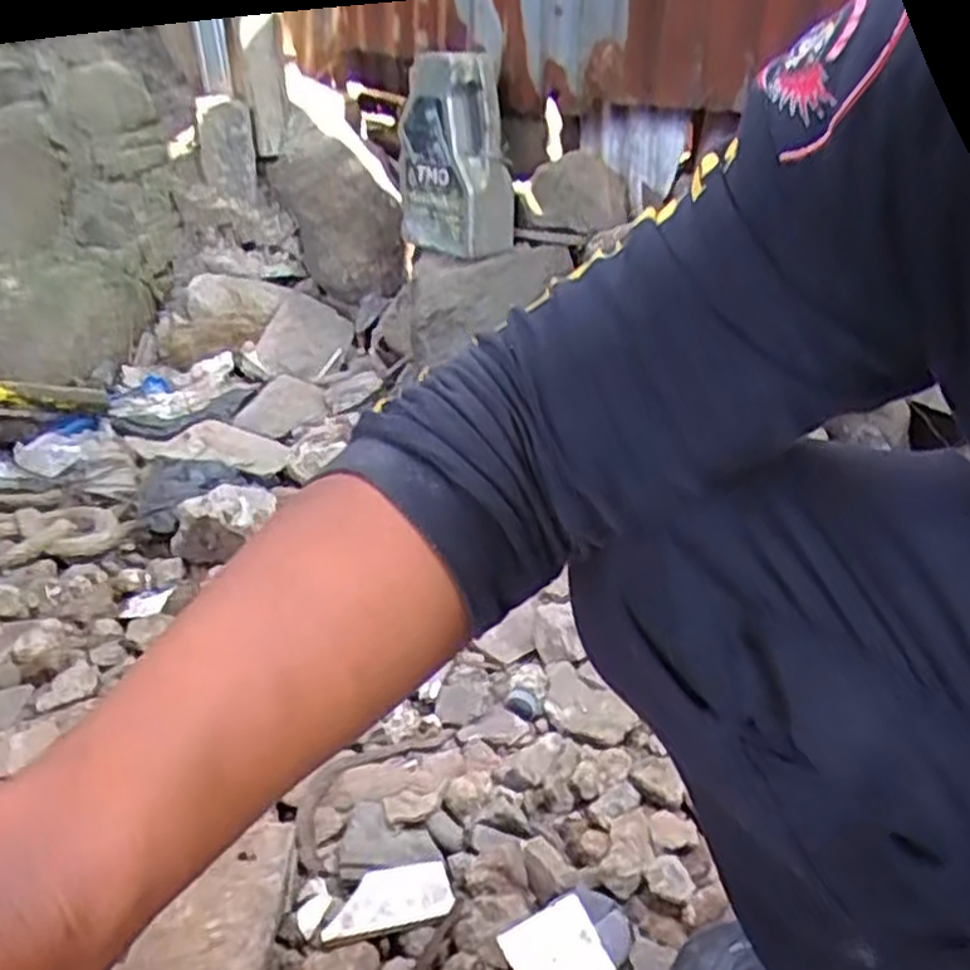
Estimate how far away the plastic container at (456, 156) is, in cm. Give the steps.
Opposite edges: (453, 52), (459, 259)
Real size ≈ 33.5 cm
Apparent size = sqrt((459 - 453)^2 + (259 - 52)^2) = 207 px
Focal length ≈ 870 px
Distance from the camera = focal length * real size / apparent size = 870 * 33.5 / 207 = 140.8 cm
